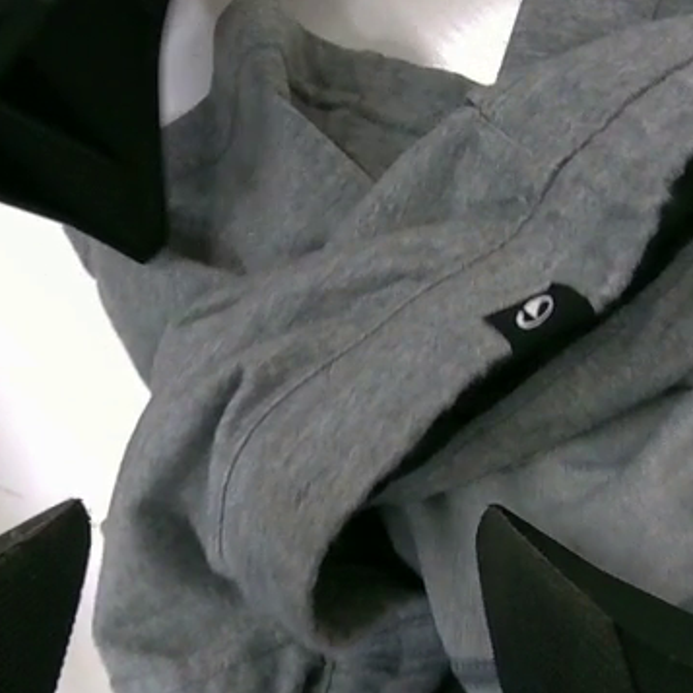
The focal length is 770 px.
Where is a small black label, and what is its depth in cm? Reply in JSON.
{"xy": [558, 313], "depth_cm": 15.0}
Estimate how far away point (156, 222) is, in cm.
22.2
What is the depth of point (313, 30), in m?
0.251
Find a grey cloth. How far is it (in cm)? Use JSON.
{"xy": [373, 204], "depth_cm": 19.8}
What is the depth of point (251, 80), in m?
0.238
